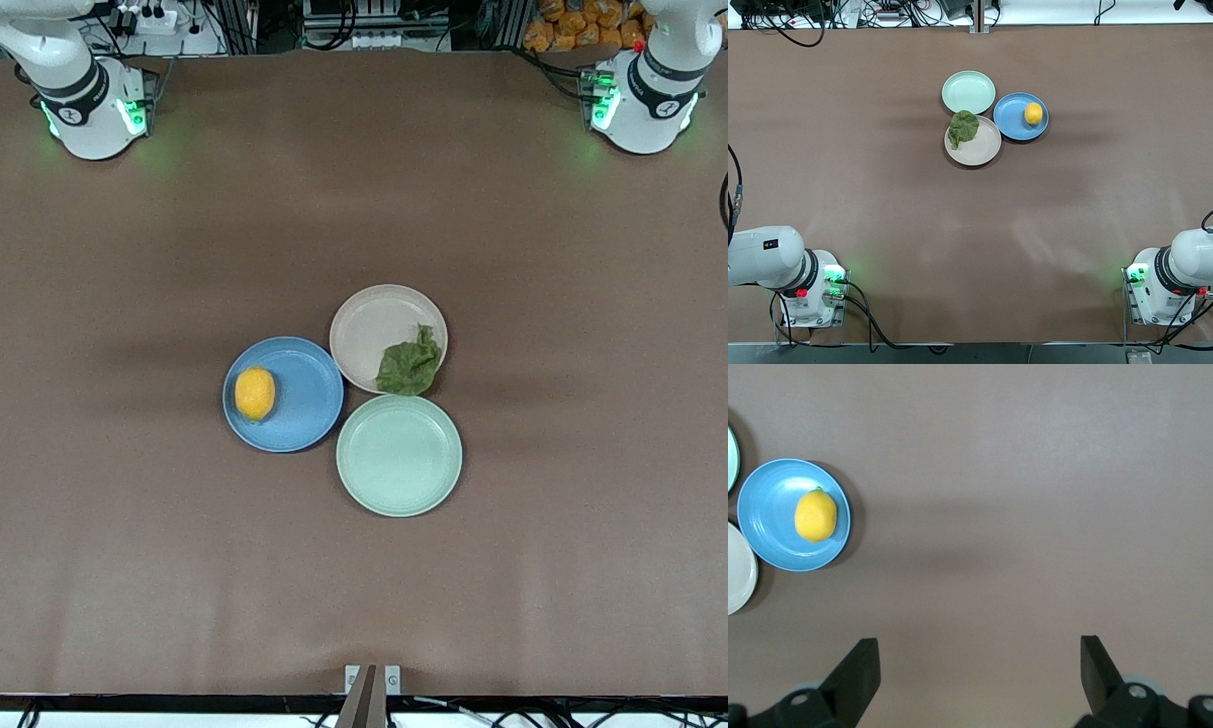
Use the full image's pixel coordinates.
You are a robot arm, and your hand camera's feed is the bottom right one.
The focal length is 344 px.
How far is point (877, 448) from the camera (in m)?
0.593
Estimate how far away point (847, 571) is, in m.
0.628
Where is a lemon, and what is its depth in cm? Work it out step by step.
Location: (817, 516)
Edges: (799, 534), (832, 500)
Apparent size = √((832 − 799)² + (534 − 500)²) = 47 px
True size ≈ 7.6 cm
Distance = focal length × true size / apparent size = 344 × 7.6 / 47 = 55.6 cm
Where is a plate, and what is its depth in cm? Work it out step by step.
Location: (767, 502)
Edges: (737, 515), (850, 515)
Apparent size = 850 − 737 = 113 px
True size ≈ 19.9 cm
Distance = focal length × true size / apparent size = 344 × 19.9 / 113 = 60.6 cm
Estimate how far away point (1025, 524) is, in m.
0.602
